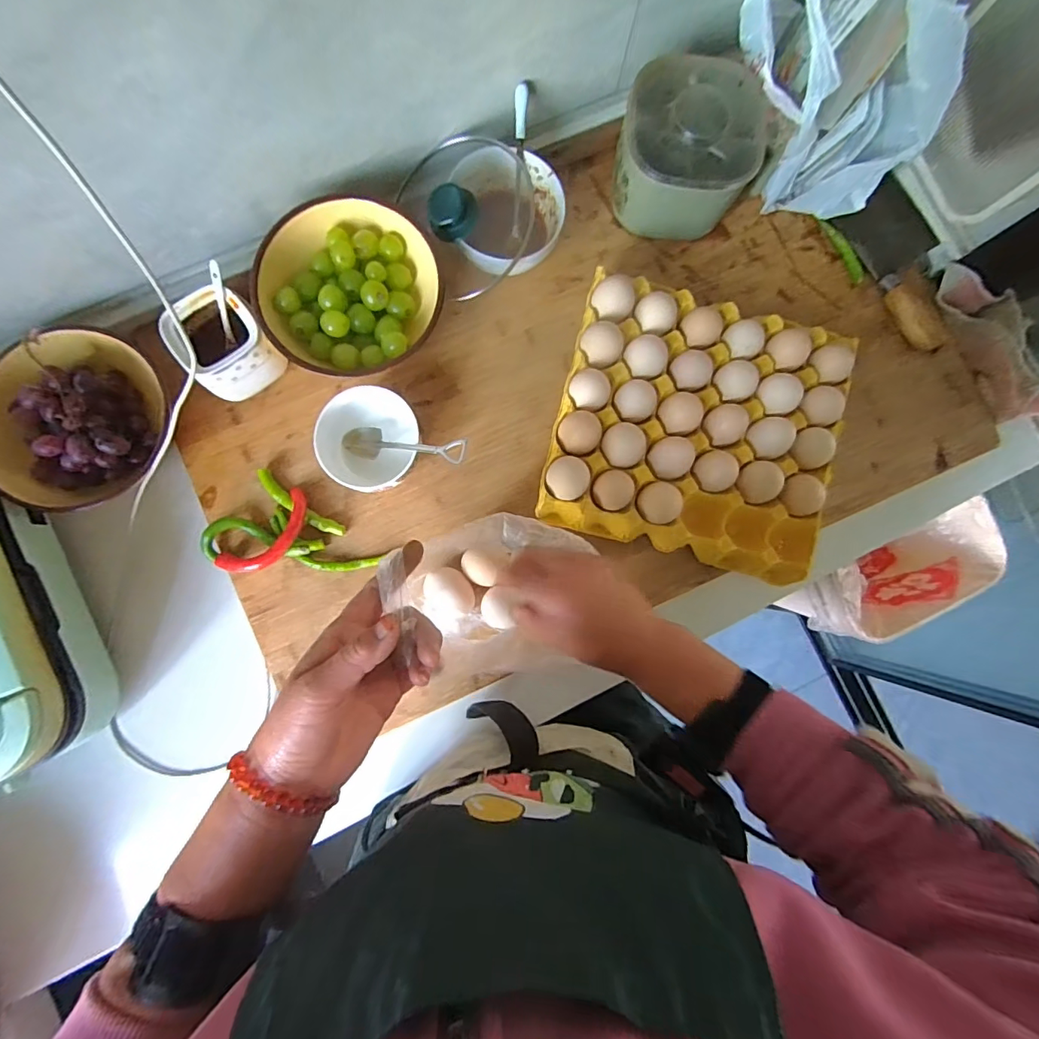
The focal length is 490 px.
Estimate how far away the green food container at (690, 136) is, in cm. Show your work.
Opposite edges: (690, 53), (690, 240)
True span ≈ 19.9 cm
Span in pixels = 240 - 53 = 187 px
Distance from the camera = focal length * true span / span in pixels = 490 * 19.9 / 187 = 52.1 cm
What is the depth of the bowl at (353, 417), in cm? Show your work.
Opposite edges: (367, 385), (368, 493)
True span ≈ 11.2 cm
Span in pixels = sqrt((368 - 367)^2 + (493 - 385)^2) = 108 px
Distance from the camera = focal length * true span / span in pixels = 490 * 11.2 / 108 = 50.8 cm
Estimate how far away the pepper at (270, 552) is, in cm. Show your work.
Opposite edges: (221, 569), (305, 495)
True span ≈ 11.4 cm
Span in pixels = sqrt((305 - 221)^2 + (569 - 495)^2) = 112 px
Distance from the camera = focal length * true span / span in pixels = 490 * 11.4 / 112 = 49.9 cm
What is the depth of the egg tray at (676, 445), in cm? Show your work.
Opposite edges: (564, 386), (834, 457)
True span ≈ 30.2 cm
Span in pixels = sqrt((834 - 564)^2 + (457 - 386)^2) = 279 px
Distance from the camera = focal length * true span / span in pixels = 490 * 30.2 / 279 = 53.0 cm
